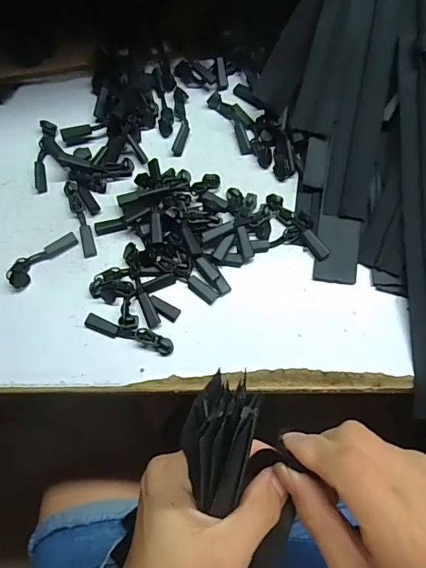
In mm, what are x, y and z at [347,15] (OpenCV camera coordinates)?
(97, -194, 310)

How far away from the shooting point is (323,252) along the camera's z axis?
30.9 cm

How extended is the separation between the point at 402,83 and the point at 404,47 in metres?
0.025

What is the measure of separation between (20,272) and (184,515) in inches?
7.97

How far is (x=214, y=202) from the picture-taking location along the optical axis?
12.83 inches

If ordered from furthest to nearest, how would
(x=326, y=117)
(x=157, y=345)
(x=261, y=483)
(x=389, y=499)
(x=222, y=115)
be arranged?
(x=222, y=115)
(x=326, y=117)
(x=157, y=345)
(x=261, y=483)
(x=389, y=499)

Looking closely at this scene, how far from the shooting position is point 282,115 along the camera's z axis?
337mm

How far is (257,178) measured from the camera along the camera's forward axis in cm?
33.6

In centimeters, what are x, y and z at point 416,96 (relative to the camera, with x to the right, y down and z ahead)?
(14.0, -12.9, 29.5)

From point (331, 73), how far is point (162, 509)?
0.307m

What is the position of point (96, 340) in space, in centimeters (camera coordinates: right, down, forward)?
(-8.0, 3.9, 29.7)

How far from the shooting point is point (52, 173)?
0.337 metres

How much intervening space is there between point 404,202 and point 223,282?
13.9 cm

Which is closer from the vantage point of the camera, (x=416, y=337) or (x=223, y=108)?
(x=416, y=337)

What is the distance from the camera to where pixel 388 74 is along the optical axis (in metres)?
0.306

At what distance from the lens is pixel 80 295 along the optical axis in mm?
307

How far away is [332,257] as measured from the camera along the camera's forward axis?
0.312 meters

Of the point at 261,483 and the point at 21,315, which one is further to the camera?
the point at 21,315

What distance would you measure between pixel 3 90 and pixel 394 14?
311mm

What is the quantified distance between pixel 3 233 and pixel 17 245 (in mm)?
16

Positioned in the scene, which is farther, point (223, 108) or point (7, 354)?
point (223, 108)

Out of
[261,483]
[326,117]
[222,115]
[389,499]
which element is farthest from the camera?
[222,115]

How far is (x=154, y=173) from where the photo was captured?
33.0 centimetres
